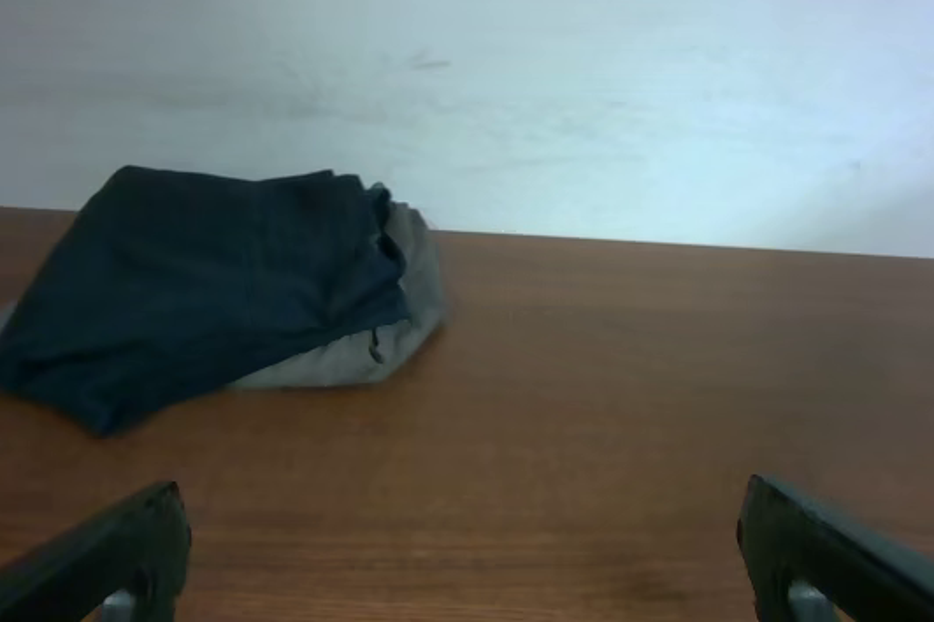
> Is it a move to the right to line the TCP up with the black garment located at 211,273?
No
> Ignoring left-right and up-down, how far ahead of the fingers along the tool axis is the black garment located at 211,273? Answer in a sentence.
Depth-wise, along the approach, the black garment located at 211,273 lies in front of the fingers by 29.0 cm.
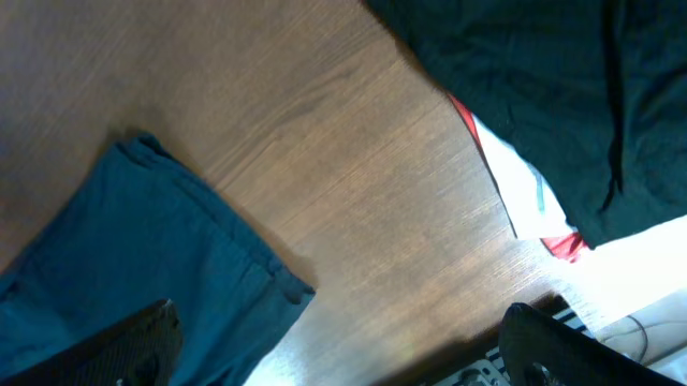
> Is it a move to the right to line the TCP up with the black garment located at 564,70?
Yes
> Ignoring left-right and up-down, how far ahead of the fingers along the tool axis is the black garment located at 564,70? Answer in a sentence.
Depth-wise, along the approach, the black garment located at 564,70 lies in front of the fingers by 23.6 cm.
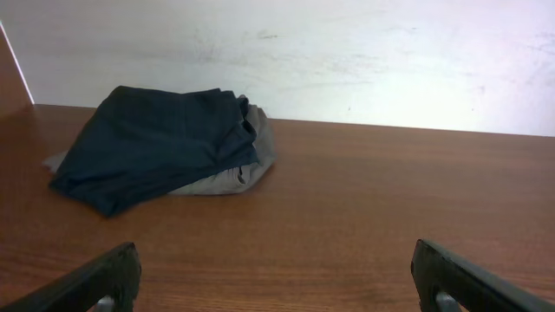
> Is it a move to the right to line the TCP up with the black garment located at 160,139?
No
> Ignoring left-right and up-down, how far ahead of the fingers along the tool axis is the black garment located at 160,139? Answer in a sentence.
Depth-wise, along the approach, the black garment located at 160,139 lies in front of the fingers by 29.2 cm.
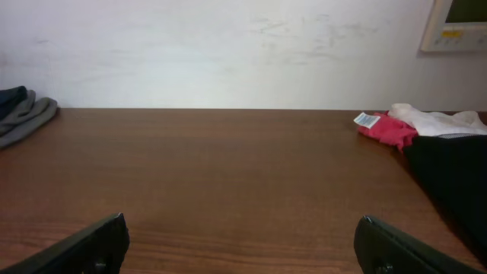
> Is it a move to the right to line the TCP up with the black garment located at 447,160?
Yes
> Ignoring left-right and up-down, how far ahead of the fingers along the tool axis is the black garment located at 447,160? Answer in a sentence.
Depth-wise, along the approach, the black garment located at 447,160 lies in front of the fingers by 26.1 cm.
